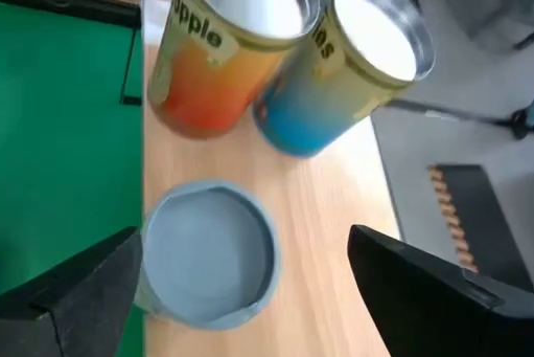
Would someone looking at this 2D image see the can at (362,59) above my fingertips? yes
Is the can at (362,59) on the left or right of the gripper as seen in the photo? right
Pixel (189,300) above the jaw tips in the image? no
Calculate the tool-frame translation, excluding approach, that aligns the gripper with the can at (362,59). 5.2 cm to the right and 5.7 cm up
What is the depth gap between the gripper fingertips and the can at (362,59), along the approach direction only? around 6.2 cm
